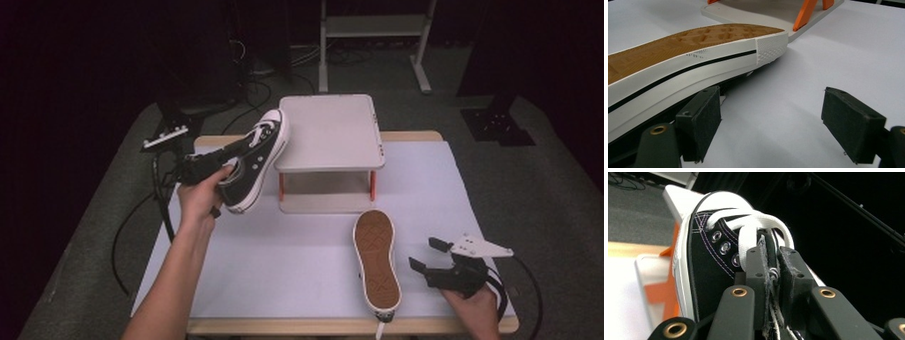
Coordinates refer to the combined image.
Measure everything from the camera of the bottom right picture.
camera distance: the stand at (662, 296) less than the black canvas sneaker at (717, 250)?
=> nope
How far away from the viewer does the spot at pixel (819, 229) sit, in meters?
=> 1.411 meters
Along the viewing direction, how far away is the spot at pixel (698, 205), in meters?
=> 0.179 meters
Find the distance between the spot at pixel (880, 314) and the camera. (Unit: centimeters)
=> 116.6 centimeters
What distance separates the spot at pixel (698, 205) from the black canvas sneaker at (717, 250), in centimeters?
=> 6.2 centimeters
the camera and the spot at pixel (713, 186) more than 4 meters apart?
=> nope
